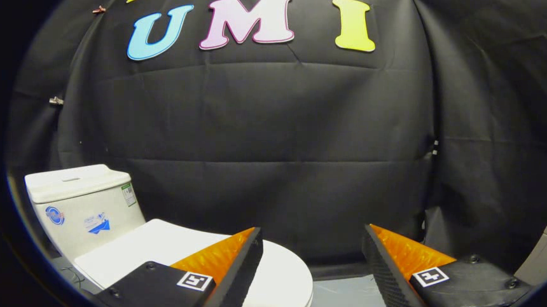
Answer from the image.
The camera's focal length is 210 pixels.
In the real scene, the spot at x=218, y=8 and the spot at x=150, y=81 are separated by 447mm, point to point.
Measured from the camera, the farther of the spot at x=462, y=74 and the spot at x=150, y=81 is the spot at x=150, y=81.
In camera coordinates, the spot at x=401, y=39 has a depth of 619mm.
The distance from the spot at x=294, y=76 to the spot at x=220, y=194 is 539mm.
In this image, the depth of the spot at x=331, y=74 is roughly 666mm.
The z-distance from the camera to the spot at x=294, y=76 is 675mm.
